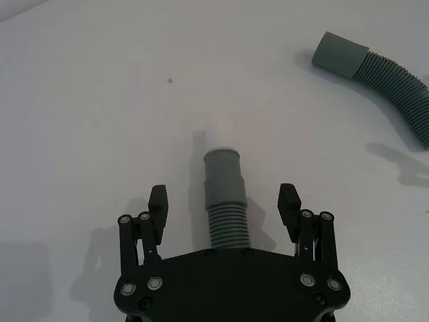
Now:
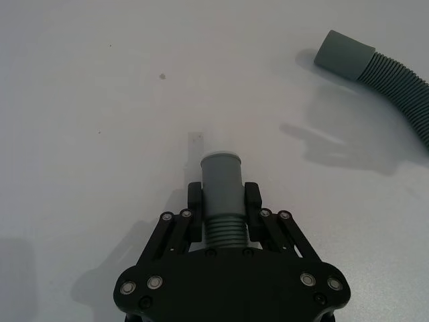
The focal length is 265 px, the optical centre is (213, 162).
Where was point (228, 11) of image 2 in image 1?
[230, 17]
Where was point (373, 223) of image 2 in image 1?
[367, 214]
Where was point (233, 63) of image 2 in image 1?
[235, 66]
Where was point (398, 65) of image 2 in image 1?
[391, 63]
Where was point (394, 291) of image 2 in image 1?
[387, 277]
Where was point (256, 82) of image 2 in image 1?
[257, 83]
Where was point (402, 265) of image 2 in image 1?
[395, 253]
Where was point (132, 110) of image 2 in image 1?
[141, 112]
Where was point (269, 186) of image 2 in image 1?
[268, 180]
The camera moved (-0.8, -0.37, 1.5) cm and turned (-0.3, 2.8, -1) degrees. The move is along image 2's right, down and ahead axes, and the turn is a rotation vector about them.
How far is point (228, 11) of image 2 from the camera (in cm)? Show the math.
Match in image 1: (230, 17)
Lens distortion: small
Corrected for the turn = (230, 17) rotated by (0.3, -2.8, 1) degrees = (220, 16)
Parallax in x = 220 - 228 = -8 px, too small to triangulate
Depth by eye ≈ 27.8 cm
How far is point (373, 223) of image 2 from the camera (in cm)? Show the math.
Match in image 1: (367, 214)
Lens distortion: small
Corrected for the turn = (367, 214) rotated by (0.3, -2.8, 1) degrees = (349, 214)
Parallax in x = 349 - 373 = -24 px
Pixels from centre = 349 - 213 = 136 px
Depth = (focal length * move right - pixels from centre * move ahead) / parallax = (265 * (-0.8) - 136 * 1.5) / (-24) = (-212 - 204) / (-24) = -416 / (-24) = 17.3 cm
